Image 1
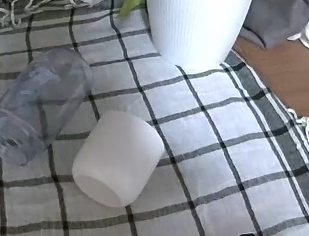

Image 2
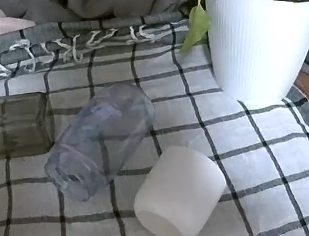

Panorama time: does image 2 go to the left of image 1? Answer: Yes
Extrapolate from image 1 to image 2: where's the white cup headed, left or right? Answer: Right
